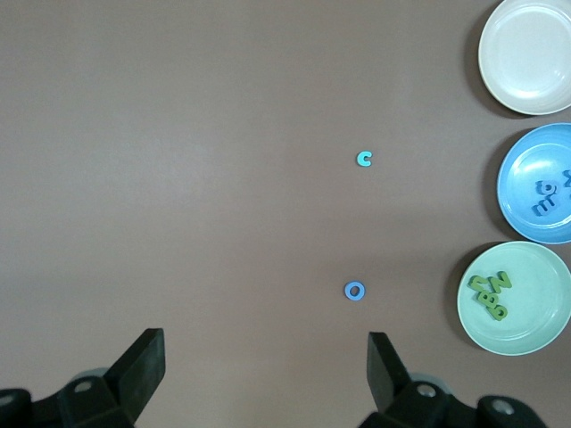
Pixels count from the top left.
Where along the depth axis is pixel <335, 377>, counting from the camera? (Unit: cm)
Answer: 61.3 cm.
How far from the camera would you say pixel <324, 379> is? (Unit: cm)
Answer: 61.4 cm.
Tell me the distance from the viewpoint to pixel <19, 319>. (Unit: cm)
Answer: 59.8 cm.
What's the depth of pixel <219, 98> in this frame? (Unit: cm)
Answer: 56.6 cm.
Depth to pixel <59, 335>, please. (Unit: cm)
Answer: 60.2 cm.
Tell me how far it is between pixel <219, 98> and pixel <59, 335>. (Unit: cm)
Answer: 49.7 cm.
